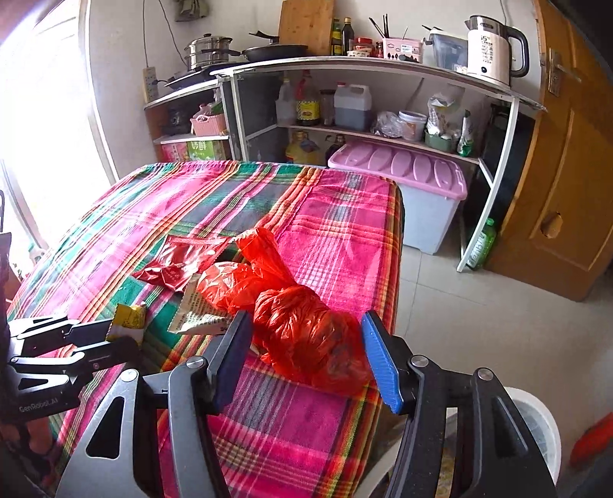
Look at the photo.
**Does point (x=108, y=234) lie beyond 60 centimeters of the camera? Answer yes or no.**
no

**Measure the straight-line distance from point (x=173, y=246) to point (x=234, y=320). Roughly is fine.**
Looks like 17 centimeters.

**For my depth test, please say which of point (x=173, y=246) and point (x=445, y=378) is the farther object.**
Point (x=173, y=246) lies farther out.

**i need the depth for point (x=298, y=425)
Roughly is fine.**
Roughly 11 centimeters from the viewpoint.

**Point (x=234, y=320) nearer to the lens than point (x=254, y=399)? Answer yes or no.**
yes

